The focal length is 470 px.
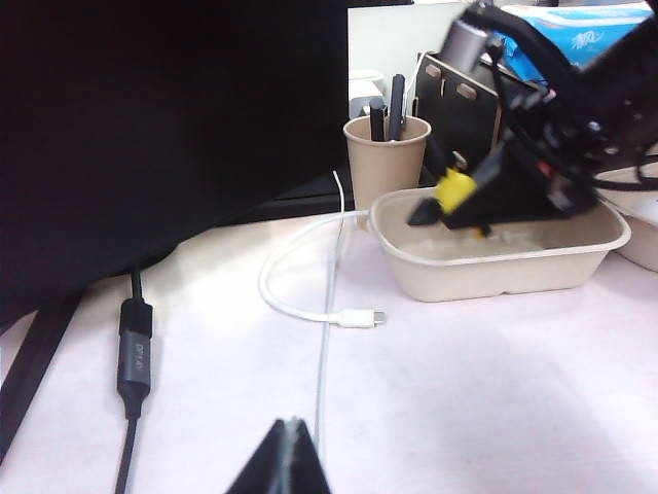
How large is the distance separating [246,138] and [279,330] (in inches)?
5.62

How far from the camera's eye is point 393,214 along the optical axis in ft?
1.282

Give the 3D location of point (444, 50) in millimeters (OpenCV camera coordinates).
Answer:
(63, -116, 275)

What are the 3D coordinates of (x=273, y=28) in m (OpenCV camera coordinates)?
(-0.044, -0.153, 0.326)

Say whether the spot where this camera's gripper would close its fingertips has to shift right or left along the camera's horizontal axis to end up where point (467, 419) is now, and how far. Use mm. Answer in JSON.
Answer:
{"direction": "right", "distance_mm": 81}

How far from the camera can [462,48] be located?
26.6 cm

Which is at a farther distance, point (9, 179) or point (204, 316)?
point (204, 316)

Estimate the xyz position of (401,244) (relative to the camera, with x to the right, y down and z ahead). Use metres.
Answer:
(0.055, -0.003, 0.400)

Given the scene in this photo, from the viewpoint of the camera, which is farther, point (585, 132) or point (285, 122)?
point (285, 122)

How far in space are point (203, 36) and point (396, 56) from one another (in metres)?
0.345

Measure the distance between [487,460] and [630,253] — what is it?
0.766ft

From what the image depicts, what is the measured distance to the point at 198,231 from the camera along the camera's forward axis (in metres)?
0.351

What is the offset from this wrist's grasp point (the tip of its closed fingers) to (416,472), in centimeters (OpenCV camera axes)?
(4.9, 7.5, 14.0)

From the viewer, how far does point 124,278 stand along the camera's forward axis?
380 mm

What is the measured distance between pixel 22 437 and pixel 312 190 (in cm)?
32.1

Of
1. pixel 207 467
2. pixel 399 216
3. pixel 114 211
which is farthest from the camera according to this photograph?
pixel 399 216

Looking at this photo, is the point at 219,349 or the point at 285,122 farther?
the point at 285,122

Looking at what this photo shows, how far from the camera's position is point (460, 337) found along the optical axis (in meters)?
0.315

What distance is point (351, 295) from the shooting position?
35.6 cm

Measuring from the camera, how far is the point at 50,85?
24.1cm

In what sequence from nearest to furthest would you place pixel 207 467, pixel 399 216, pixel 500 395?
pixel 207 467 → pixel 500 395 → pixel 399 216

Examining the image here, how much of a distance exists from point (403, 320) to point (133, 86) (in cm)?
22.7

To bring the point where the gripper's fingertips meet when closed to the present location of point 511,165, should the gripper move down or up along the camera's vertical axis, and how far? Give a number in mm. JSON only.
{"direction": "up", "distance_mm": 86}

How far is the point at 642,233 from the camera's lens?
355mm

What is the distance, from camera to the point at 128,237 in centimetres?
31.0

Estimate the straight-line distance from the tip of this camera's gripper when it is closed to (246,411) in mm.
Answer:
188

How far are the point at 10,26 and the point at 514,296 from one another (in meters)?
0.344
